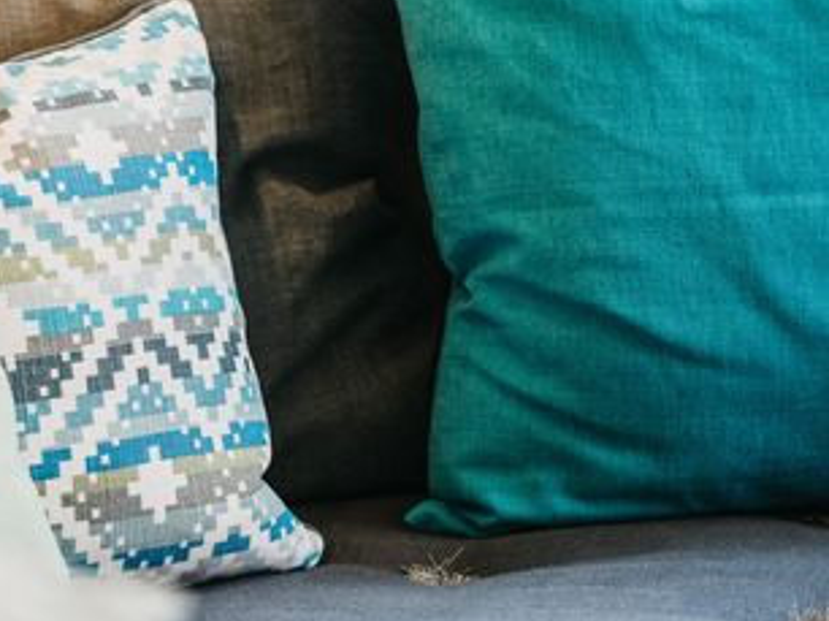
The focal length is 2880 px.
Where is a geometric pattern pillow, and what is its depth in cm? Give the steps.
Position in the image: (101, 283)
Edges: (4, 66), (220, 576)
Apparent size = sqrt((220 - 4)^2 + (576 - 66)^2) = 554 px
Actual size: about 38.8 cm
Distance from the camera = focal length * actual size / apparent size = 2880 * 38.8 / 554 = 201.7 cm
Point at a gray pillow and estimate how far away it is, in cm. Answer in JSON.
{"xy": [272, 101], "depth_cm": 219.9}
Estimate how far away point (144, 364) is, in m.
2.01
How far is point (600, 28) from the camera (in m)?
2.08
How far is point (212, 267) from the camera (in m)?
2.06
